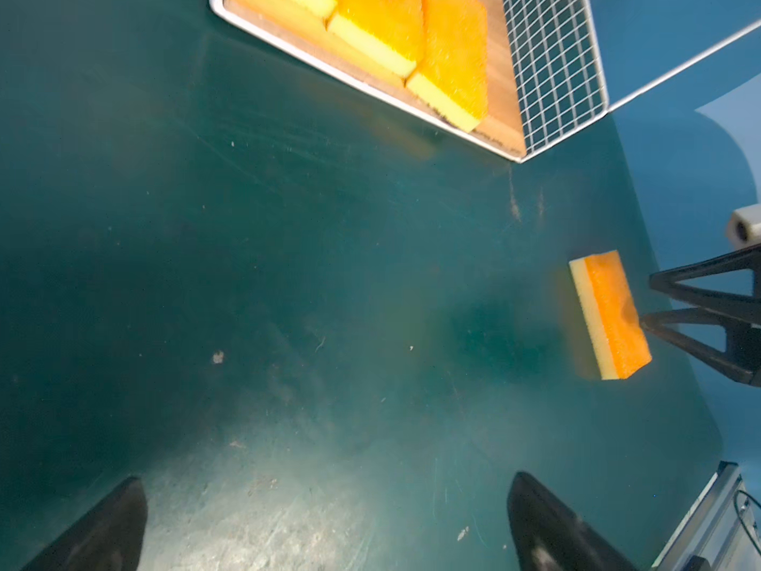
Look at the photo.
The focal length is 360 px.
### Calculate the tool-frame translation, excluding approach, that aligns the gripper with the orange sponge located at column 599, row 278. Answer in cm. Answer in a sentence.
It's 26.8 centimetres to the right and 8.2 centimetres down in the gripper's frame.

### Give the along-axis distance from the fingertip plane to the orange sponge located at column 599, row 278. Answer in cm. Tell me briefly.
Estimated 24.9 centimetres.

